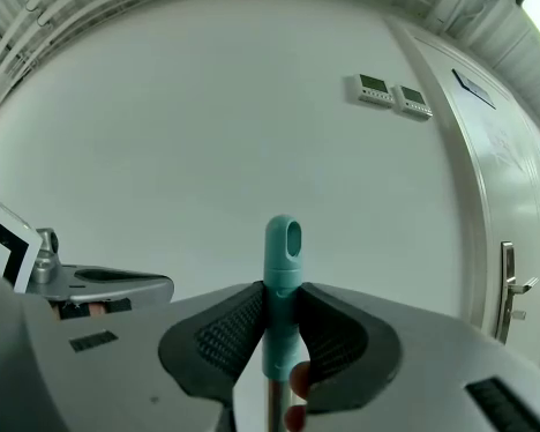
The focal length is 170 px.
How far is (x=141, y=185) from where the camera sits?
26.0 centimetres

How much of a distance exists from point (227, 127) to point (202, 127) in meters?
0.05

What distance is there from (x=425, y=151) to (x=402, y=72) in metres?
0.29

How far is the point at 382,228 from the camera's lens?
24.8 cm

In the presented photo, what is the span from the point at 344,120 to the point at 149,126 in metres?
0.39

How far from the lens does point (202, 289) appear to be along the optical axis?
0.23 meters

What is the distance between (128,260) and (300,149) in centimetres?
33.5

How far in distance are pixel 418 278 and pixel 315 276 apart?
0.608 ft

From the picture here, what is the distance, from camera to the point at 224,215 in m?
0.25

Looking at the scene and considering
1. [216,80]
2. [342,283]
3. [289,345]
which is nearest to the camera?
[289,345]

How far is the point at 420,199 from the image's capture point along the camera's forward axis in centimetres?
25.6

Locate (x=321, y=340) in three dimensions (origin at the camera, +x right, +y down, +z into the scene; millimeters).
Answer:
(26, 68, 83)

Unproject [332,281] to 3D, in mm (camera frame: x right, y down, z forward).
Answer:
(88, 95, 236)

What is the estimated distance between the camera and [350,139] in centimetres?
27.6

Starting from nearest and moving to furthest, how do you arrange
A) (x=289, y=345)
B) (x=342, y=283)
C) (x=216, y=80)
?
(x=289, y=345)
(x=342, y=283)
(x=216, y=80)

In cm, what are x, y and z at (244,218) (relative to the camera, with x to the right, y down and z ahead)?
(-3.7, 0.4, 25.1)

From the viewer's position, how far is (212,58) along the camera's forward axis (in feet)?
1.04

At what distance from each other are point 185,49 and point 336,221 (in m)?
0.58

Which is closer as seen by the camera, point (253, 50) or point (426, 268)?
point (426, 268)

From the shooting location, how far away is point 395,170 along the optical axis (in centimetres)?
26.6

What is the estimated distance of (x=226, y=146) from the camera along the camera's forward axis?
0.891ft

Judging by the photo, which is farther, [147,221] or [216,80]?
[216,80]

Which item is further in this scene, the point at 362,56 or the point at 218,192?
the point at 362,56
